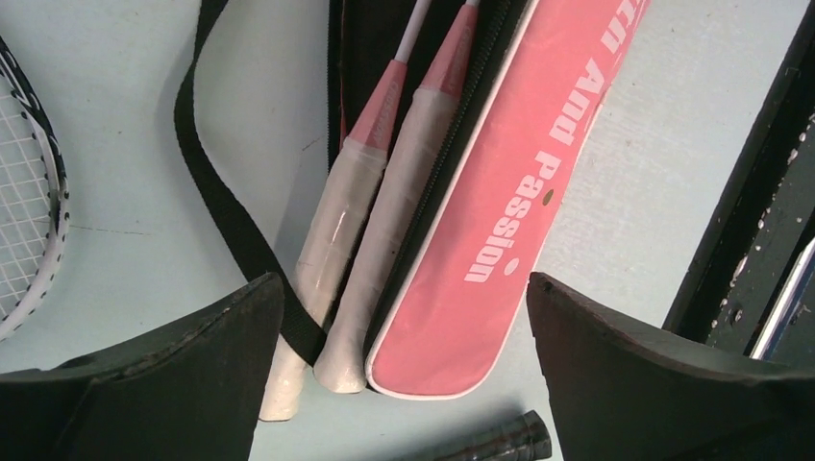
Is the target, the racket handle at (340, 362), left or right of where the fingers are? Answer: Left.
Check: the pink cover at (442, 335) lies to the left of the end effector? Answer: no
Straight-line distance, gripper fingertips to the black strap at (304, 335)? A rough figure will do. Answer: Estimated at 10cm.
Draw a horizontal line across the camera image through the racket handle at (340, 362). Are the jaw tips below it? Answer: No.
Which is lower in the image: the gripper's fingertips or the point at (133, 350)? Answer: The point at (133, 350) is lower in the image.
